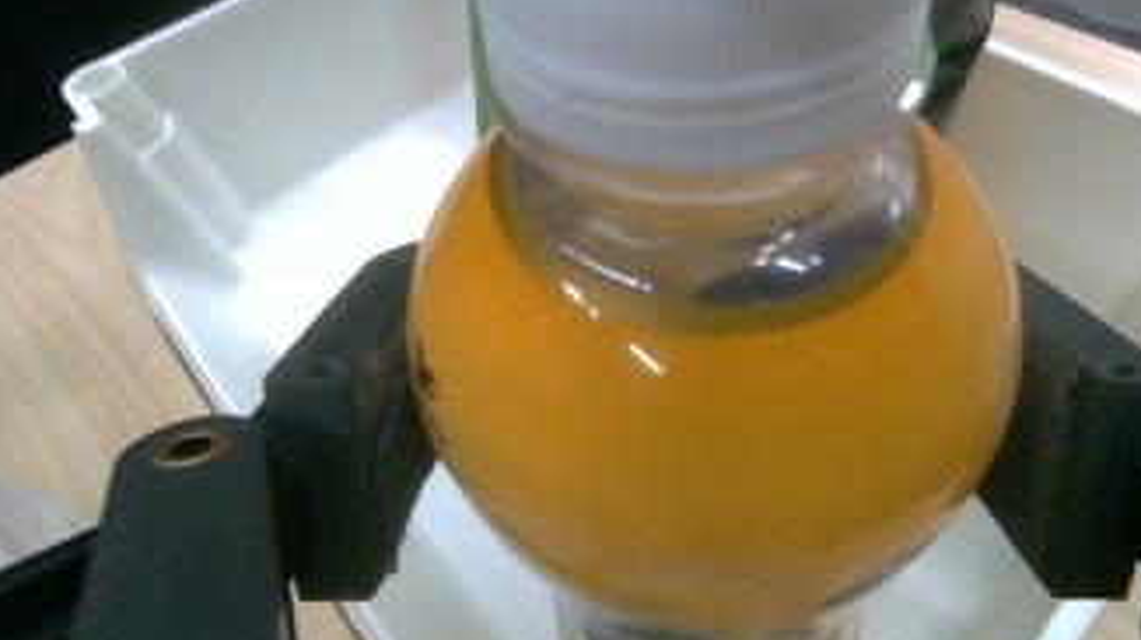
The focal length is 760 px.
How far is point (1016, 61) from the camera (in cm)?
19.7
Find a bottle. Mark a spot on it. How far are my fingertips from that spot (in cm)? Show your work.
Where the fingertips would meet: pixel (674, 282), depth: about 11.2 cm
Bottle: pixel (715, 288), depth: about 6.2 cm
Ahead = object depth - fingertip depth = 6.2 - 11.2 = -5.0 cm
Right of the fingertips: about -0.1 cm
Down from the fingertips: about -0.2 cm
Distance = sqrt(ahead^2 + right^2 + down^2) = sqrt((-5.0)^2 + (-0.1)^2 + (-0.2)^2) = 5.0 cm
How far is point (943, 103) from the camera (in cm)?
17.0
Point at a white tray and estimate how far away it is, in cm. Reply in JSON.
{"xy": [302, 82], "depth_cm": 29.1}
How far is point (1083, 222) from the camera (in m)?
0.204
